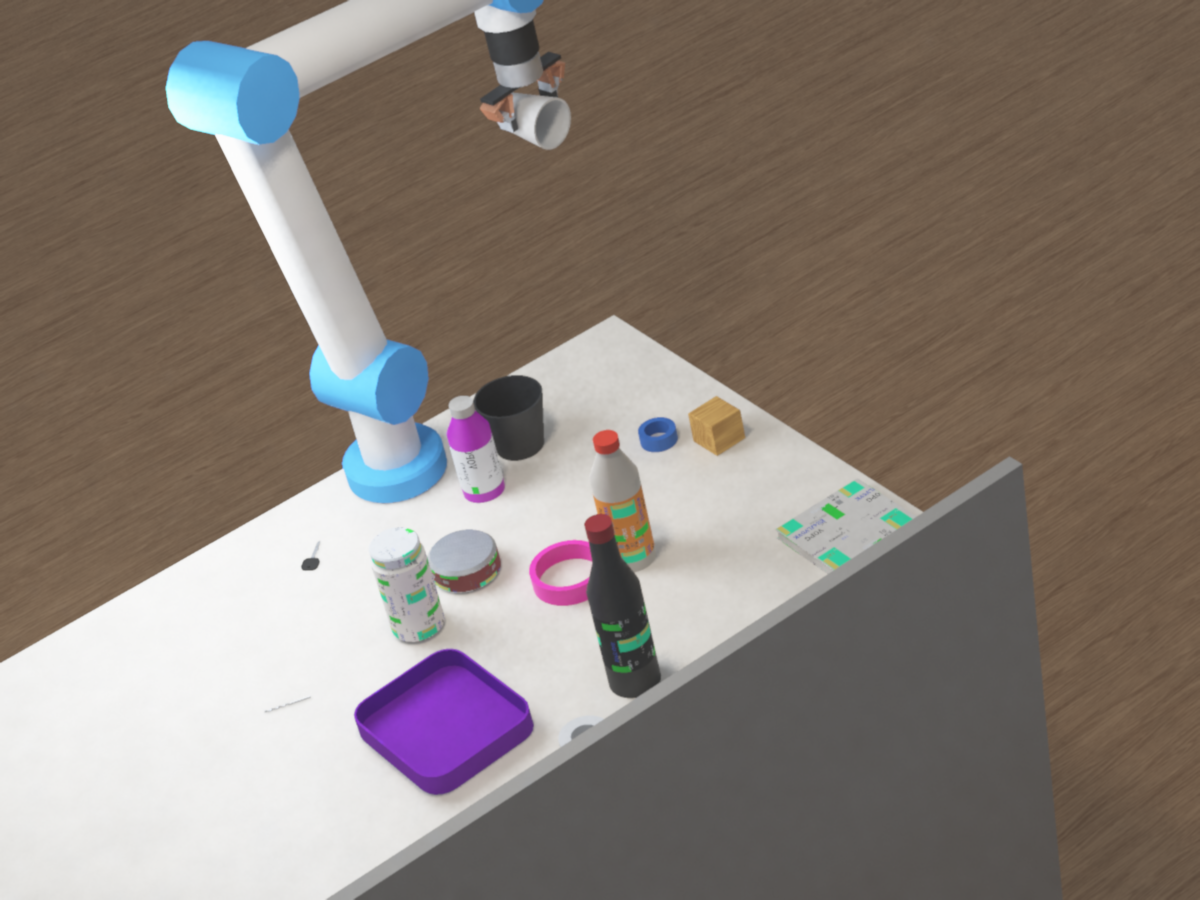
The estimated depth of the cup seen at x=513, y=415 from the camera is 2.96 m.
The estimated depth of the cube seen at x=716, y=425 from the camera is 2.92 m.
The segment joining the cube seen at x=716, y=425 and the jar seen at x=406, y=584 has a length of 0.46 m.
